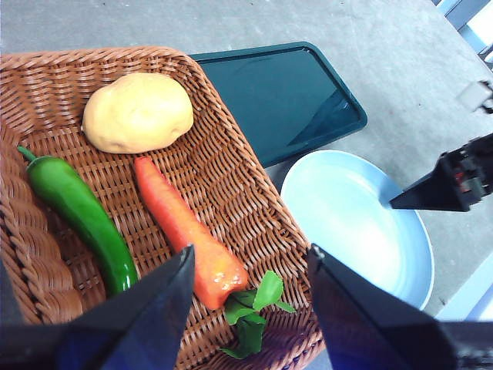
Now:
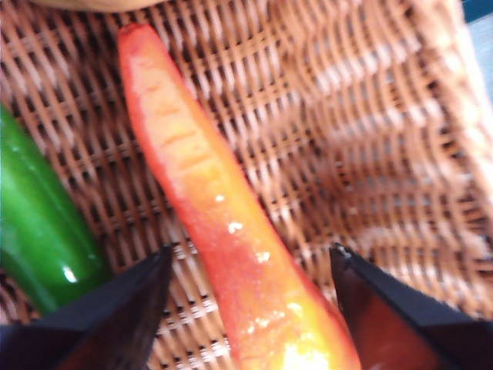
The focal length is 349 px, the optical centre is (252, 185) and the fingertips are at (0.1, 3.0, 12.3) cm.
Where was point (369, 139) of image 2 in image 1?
[234, 197]
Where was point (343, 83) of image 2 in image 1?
[221, 178]
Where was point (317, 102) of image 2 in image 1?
[212, 188]
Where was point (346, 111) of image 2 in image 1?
[223, 188]
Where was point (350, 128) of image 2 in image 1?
[226, 195]
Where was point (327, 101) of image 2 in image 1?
[216, 187]
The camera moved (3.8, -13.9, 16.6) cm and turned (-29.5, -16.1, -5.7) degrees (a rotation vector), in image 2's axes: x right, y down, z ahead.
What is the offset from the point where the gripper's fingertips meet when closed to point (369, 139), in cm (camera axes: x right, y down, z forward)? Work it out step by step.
In image 1: (234, 197)
Lens distortion: small
Corrected for the turn = (234, 197) rotated by (29.5, 16.1, 5.7) degrees = (349, 3)
Parallax in y = 3 - 139 = -136 px
Pixels from centre = 3 - 185 = -182 px
Depth = (focal length * move down - pixels from centre * move ahead) / parallax = (349 * (-13.9) - (-182) * 16.6) / (-136) = (-4851.1 - (-3021.2)) / (-136) = -1829.9 / (-136) = 13.5 cm
Right of the camera = (x - centre x) * depth / focal length = (369 - 252) * 13.5 / 349 = 4.5 cm
Down from the camera = (y - centre y) * depth / focal length = (139 - 185) * 13.5 / 349 = -1.8 cm
Offset = (right, down, depth) - fingertips = (4.5, -1.8, 13.5) - (0.1, 3.0, 12.3) = (4.4, -4.8, 1.2) cm
Between the fingers? no
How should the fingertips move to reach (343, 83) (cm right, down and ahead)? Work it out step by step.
In image 1: (221, 178)
Lens distortion: small
Corrected for the turn = (221, 178) rotated by (29.5, 16.1, 5.7) degrees = (337, -23)
Parallax in y = -23 - 83 = -106 px
Pixels from centre = -23 - 185 = -208 px
Depth = (focal length * move down - pixels from centre * move ahead) / parallax = (349 * (-13.9) - (-208) * 16.6) / (-106) = (-4851.1 - (-3452.8)) / (-106) = -1398.3 / (-106) = 13.2 cm
Right of the camera = (x - centre x) * depth / focal length = (343 - 252) * 13.2 / 349 = 3.4 cm
Down from the camera = (y - centre y) * depth / focal length = (83 - 185) * 13.2 / 349 = -3.9 cm
Offset = (right, down, depth) - fingertips = (3.4, -3.9, 13.2) - (0.1, 3.0, 12.3) = (3.3, -6.9, 0.9) cm
Between the fingers? no
